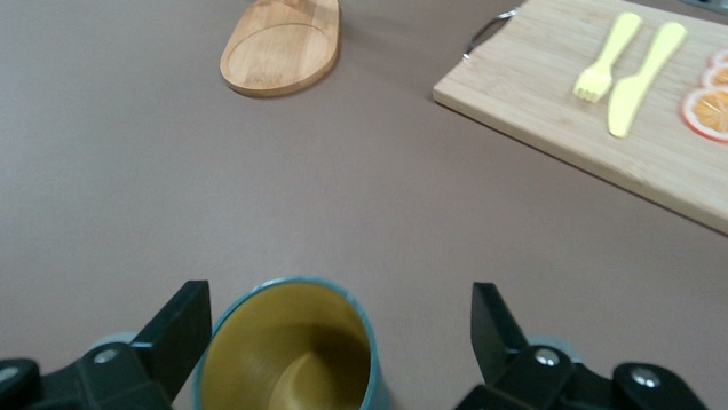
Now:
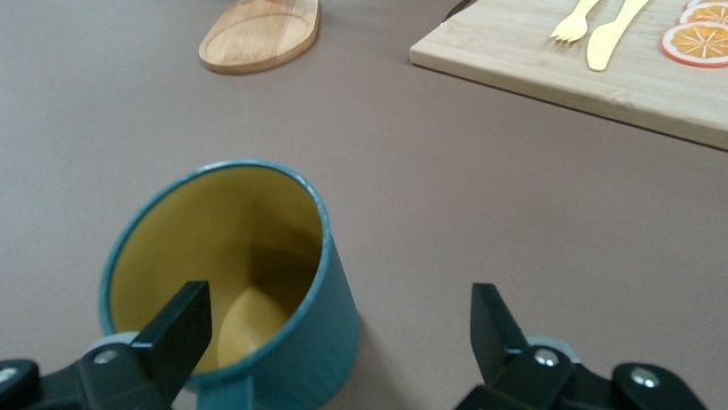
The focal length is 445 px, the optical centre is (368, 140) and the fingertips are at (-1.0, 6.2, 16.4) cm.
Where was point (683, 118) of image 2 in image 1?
[694, 203]
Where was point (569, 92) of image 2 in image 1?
[588, 159]
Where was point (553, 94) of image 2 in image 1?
[572, 157]
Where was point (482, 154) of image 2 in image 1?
[500, 219]
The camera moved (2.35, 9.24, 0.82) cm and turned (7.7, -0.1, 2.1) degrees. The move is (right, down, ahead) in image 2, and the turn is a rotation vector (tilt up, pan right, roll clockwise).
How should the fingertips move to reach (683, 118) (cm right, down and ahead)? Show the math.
In image 1: (694, 203)
Lens distortion: small
Corrected for the turn = (694, 203) rotated by (-7.7, 0.1, -2.1) degrees = (707, 253)
Shift in y = 253 − 118 = 135 px
Pixels from centre = 253 − 140 = 113 px
Depth = (focal length × move down − pixels from centre × move ahead) ÷ shift = (445 × 9.24 − 113 × 0.82) ÷ 135 = (4111.8 − 92.66) ÷ 135 = 4019.14 ÷ 135 = 29.8 cm
Right of the camera ≈ 21.4 cm
Down from the camera ≈ -1.5 cm
Offset = (right, down, depth) − fingertips = (21.4, -1.5, 29.8) − (-1.0, 6.2, 16.4) = (22.4, -7.7, 13.4) cm
Between the fingers? no
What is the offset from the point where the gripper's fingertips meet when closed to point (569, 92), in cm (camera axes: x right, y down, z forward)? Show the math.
In image 1: (588, 159)
Lens distortion: small
Corrected for the turn = (588, 159) rotated by (-7.7, 0.1, -2.1) degrees = (594, 211)
Shift in y = 211 − 92 = 119 px
Pixels from centre = 211 − 140 = 71 px
Depth = (focal length × move down − pixels from centre × move ahead) ÷ shift = (445 × 9.24 − 71 × 0.82) ÷ 119 = (4111.8 − 58.22) ÷ 119 = 4053.58 ÷ 119 = 34.1 cm
Right of the camera = (x − centre x) × depth ÷ focal length = (569 − 368) × 34.1 ÷ 445 = 15.4 cm
Down from the camera = (y − centre y) × depth ÷ focal length = (92 − 140) × 34.1 ÷ 445 = -3.7 cm
Offset = (right, down, depth) − fingertips = (15.4, -3.7, 34.1) − (-1.0, 6.2, 16.4) = (16.4, -9.9, 17.7) cm
Between the fingers? no
